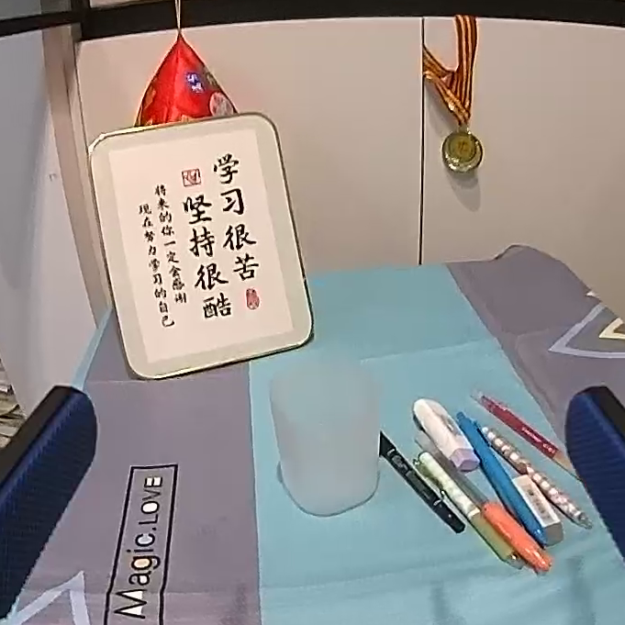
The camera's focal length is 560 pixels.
Straight-line distance, the framed calligraphy sign @ (203, 243) to the frosted white cup @ (324, 438)?
about 26.1 cm
I'm about to grab the frosted white cup @ (324, 438). How wide is it?
about 6.9 cm
Which sits in front relative to the camera, the framed calligraphy sign @ (203, 243) or the frosted white cup @ (324, 438)?
the frosted white cup
